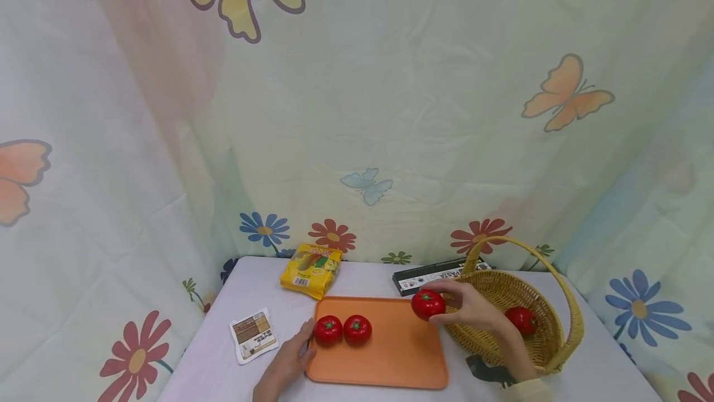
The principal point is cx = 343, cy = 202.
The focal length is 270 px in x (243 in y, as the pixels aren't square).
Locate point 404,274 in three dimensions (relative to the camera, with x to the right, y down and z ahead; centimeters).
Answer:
(17.4, 22.8, 75.1)

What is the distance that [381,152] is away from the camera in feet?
1.893

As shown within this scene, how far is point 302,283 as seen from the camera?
725 mm

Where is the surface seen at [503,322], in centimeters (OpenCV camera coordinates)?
(27.0, 22.4, 44.6)

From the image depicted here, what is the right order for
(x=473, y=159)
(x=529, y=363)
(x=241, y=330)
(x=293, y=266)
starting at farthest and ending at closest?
(x=293, y=266) → (x=241, y=330) → (x=473, y=159) → (x=529, y=363)

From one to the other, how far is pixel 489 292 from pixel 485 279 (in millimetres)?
45

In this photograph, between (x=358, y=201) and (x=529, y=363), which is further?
(x=358, y=201)

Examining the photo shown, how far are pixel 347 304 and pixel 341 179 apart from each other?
373 millimetres

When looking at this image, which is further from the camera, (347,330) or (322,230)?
(322,230)

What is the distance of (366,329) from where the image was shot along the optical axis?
61.3 cm

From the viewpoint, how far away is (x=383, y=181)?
0.628m

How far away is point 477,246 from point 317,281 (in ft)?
1.370

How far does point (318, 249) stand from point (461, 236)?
424mm

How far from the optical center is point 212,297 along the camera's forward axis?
30.99 inches

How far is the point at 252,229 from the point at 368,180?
402 mm

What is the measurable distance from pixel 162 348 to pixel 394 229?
62.0 centimetres

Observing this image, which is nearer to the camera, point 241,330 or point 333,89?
point 333,89

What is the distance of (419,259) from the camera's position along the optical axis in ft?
2.699

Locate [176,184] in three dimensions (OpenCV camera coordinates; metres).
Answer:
(-0.382, -0.046, 0.610)

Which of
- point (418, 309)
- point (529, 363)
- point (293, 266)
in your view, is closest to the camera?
point (529, 363)

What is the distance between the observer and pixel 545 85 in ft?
1.632

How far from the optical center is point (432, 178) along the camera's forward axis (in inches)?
24.39

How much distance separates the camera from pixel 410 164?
23.38 inches
